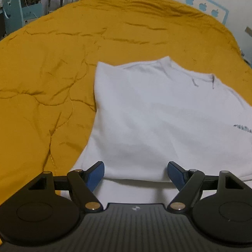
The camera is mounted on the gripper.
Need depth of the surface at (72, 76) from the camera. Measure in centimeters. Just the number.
27.1
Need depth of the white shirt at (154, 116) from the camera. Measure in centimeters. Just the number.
23.0
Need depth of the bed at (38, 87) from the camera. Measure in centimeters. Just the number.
23.7
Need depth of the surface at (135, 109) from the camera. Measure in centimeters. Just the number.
23.1
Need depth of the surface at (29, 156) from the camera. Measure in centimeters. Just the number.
15.9
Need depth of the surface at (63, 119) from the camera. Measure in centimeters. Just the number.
20.9
